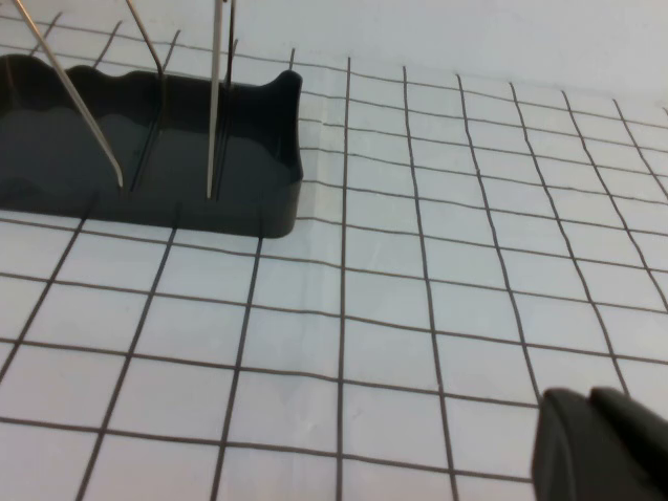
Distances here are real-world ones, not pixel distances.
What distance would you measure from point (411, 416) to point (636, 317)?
162 millimetres

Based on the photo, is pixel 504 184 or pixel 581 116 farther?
pixel 581 116

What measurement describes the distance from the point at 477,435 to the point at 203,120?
0.28 m

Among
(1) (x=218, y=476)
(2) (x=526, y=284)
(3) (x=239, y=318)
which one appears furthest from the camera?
(2) (x=526, y=284)

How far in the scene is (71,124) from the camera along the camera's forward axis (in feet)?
1.39

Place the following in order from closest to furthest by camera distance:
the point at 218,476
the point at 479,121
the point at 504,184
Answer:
the point at 218,476
the point at 504,184
the point at 479,121

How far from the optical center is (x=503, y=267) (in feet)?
1.25

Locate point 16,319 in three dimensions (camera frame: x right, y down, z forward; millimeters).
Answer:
(-147, 32, 296)

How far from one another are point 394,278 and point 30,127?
0.25 meters

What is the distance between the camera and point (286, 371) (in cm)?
29.7

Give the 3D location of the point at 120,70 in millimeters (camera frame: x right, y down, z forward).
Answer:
(-161, -136, 487)

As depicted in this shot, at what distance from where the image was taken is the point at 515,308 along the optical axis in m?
0.36

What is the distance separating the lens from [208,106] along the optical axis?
45.0cm

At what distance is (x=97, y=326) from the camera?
0.984 feet

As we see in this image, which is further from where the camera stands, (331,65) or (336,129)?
(331,65)

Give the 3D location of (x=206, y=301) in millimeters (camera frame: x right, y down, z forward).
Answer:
(-65, 26, 322)

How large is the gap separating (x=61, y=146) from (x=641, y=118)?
0.47m

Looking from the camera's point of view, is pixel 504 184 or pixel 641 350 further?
pixel 504 184

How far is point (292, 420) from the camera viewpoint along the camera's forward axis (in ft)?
0.91

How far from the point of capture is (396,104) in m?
0.52

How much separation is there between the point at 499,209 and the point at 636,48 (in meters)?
0.25

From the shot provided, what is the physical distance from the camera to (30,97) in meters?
0.43

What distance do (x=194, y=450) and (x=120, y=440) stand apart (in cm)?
3.0
